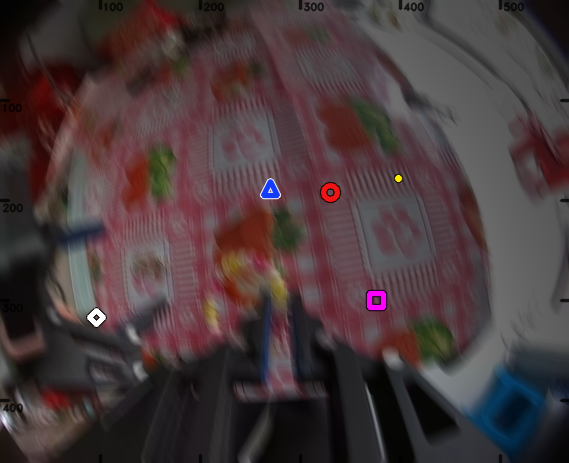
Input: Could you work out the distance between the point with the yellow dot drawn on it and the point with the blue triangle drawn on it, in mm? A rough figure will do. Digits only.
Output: 124
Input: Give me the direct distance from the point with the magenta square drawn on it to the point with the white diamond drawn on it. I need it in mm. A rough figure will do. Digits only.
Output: 331
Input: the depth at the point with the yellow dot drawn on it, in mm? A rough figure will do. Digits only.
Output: 182
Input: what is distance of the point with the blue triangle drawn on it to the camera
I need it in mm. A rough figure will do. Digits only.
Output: 197
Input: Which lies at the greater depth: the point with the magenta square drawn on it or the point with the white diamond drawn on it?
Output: point with the white diamond drawn on it
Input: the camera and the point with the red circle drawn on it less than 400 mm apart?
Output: Yes.
